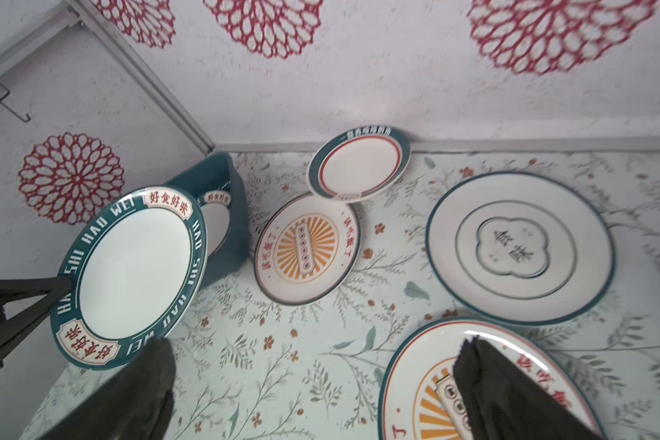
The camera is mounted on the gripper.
The horizontal offset in the image from the tool tip to the thin-ringed plate at 362,161 is 3.0 inches to the right.
The thin-ringed plate at 362,161 appears at a camera distance of 20.5 inches.
